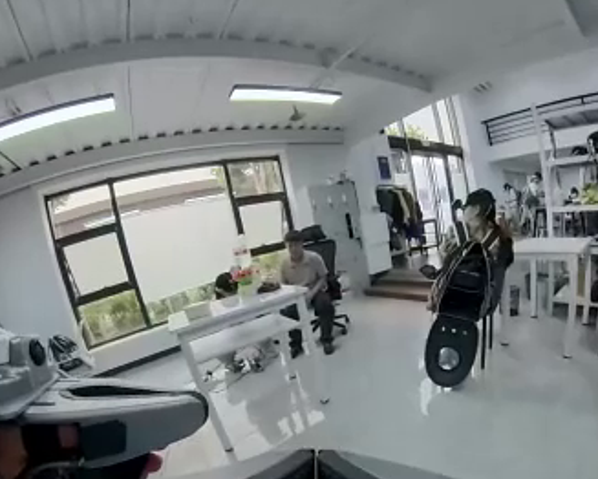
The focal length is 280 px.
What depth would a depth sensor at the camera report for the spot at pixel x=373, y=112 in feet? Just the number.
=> 14.2
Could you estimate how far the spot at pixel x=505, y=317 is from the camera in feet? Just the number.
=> 5.8
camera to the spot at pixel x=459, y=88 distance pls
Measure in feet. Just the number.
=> 10.3
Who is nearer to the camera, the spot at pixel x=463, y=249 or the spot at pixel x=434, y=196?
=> spot at pixel x=463, y=249
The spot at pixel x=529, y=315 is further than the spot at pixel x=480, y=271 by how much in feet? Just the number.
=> 2.5
